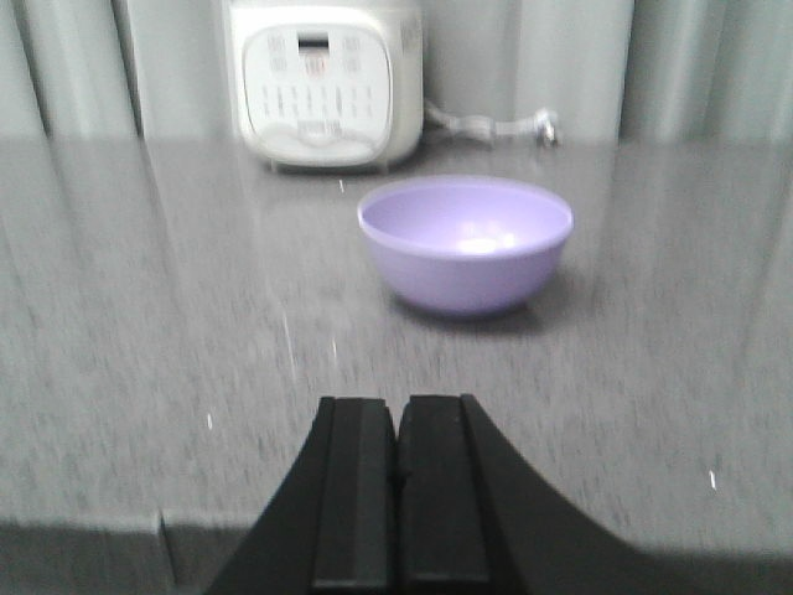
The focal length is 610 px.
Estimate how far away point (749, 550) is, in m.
0.23
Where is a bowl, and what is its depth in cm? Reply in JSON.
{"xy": [467, 242], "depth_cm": 44.0}
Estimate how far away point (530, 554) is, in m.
0.07
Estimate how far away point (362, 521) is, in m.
0.08
